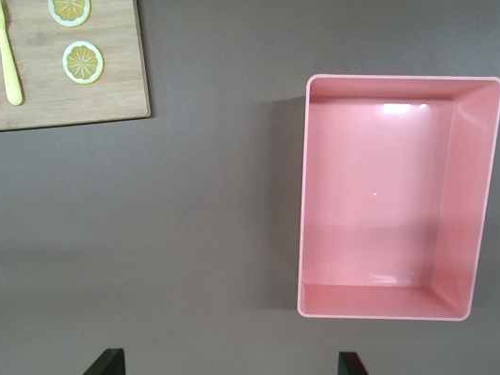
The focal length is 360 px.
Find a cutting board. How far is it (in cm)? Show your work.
Location: (55, 100)
Edge pixels: (53, 19), (53, 126)
Size in the image = 126 - 19 = 107 px
Real size ≈ 15.0 cm
Distance from the camera = focal length · real size / size in the image = 360 · 15.0 / 107 = 50.5 cm
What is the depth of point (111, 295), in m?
0.612
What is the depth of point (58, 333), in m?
0.630
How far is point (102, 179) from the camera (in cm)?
57.0
